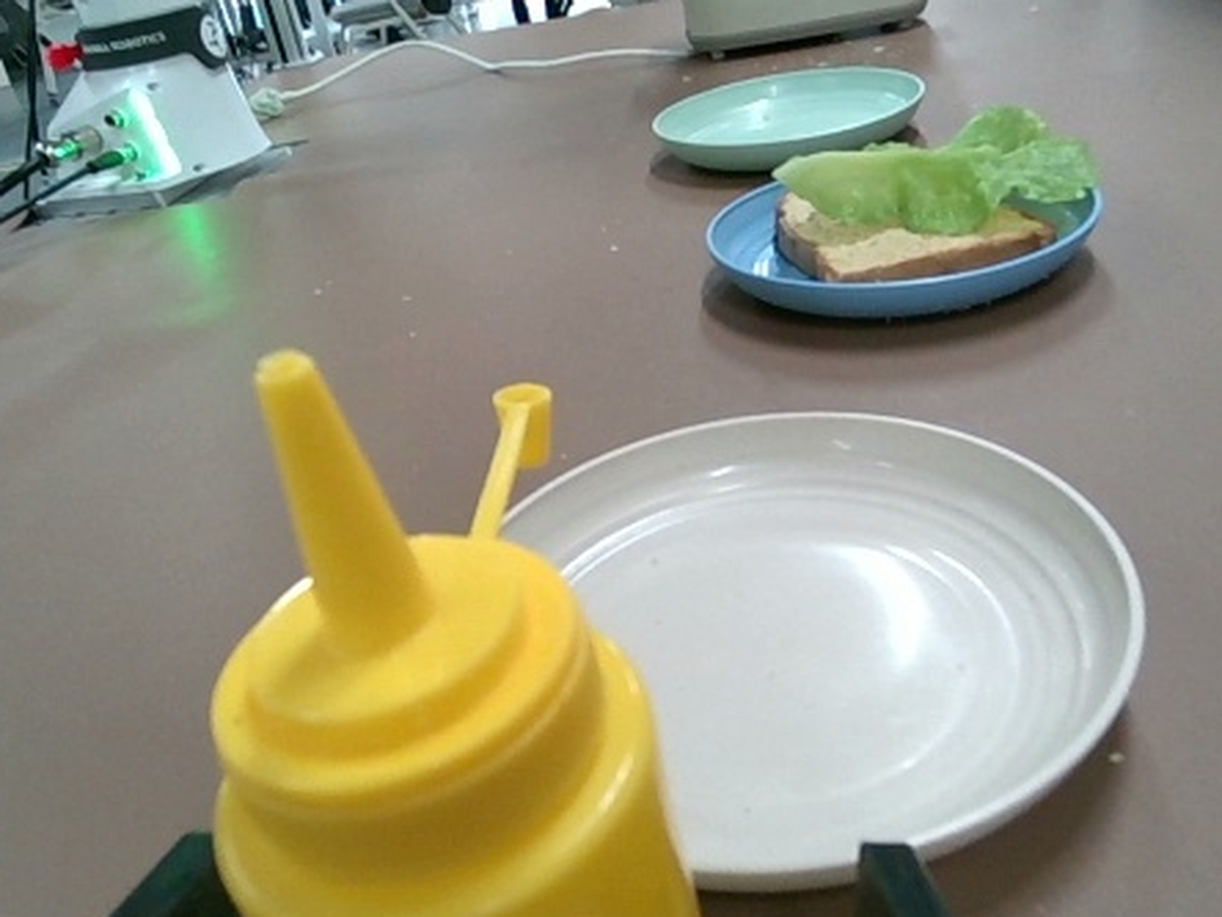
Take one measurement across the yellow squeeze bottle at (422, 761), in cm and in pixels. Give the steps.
Actual size ≈ 4.4 cm
Endpoints: (217, 812), (648, 707)
Size in pixels = √((648 − 217)² + (812 − 707)²) = 444 px
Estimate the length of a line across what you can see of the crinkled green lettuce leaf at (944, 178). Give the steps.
Actual size ≈ 14.6 cm
Endpoints: (818, 211), (1084, 143)
Size in pixels = √((1084 − 818)² + (211 − 143)²) = 275 px
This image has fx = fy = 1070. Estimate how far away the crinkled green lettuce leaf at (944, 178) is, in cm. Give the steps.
Depth = focal length × actual size / size in pixels = 1070 × 14.6 / 275 = 56.8 cm
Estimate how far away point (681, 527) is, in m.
0.369
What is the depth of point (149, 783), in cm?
31.8
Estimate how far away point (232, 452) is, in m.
0.501
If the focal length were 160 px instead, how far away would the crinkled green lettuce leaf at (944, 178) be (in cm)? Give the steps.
Depth = focal length × actual size / size in pixels = 160 × 14.6 / 275 = 8.5 cm
